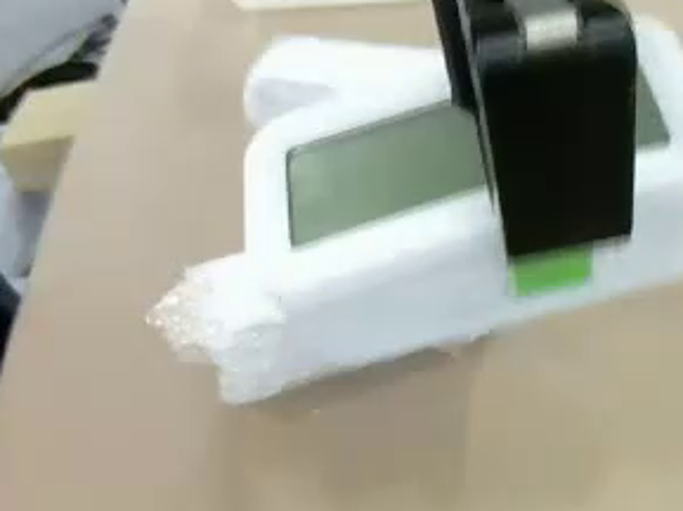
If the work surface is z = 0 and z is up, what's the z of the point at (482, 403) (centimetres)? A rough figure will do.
0

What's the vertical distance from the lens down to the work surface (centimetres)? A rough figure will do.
46

